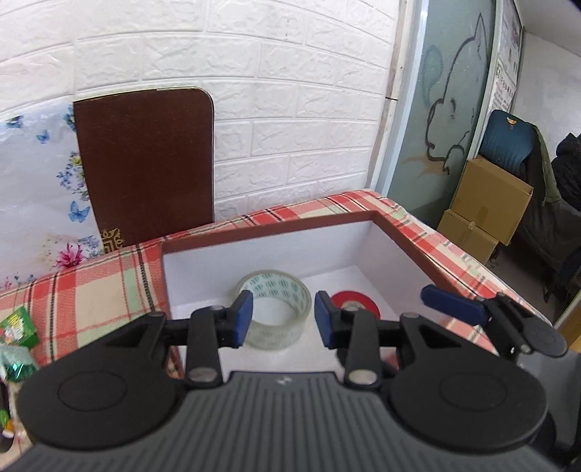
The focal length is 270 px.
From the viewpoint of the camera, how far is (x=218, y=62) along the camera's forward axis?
35.4cm

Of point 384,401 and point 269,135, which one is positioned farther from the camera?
point 269,135

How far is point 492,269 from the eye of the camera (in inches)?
50.29

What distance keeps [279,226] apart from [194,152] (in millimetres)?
194

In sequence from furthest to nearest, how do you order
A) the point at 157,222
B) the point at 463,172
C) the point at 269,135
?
the point at 463,172 → the point at 269,135 → the point at 157,222

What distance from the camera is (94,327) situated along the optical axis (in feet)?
0.856

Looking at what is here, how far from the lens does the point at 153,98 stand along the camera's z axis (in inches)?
12.31

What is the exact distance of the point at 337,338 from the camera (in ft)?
0.323

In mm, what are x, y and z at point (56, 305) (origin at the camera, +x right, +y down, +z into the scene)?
(-310, 99, 267)

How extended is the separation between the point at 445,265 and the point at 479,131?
119.0 centimetres

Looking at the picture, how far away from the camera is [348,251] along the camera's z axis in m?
0.392

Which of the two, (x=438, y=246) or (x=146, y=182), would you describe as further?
(x=438, y=246)

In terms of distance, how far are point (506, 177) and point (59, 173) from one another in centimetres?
154.5

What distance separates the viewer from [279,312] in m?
0.327

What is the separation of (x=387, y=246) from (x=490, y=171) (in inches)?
42.40

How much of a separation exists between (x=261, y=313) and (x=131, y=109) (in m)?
0.323

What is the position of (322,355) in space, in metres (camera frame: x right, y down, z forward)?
(0.046, 0.139, 0.285)

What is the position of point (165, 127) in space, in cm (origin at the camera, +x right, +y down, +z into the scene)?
(-16.8, -15.4, 34.6)

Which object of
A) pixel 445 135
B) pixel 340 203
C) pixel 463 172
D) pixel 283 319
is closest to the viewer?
pixel 283 319

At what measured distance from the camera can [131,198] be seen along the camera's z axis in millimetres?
365

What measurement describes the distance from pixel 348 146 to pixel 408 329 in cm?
62.1

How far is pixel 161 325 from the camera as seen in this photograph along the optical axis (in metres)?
0.084

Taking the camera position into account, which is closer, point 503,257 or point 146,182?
point 146,182
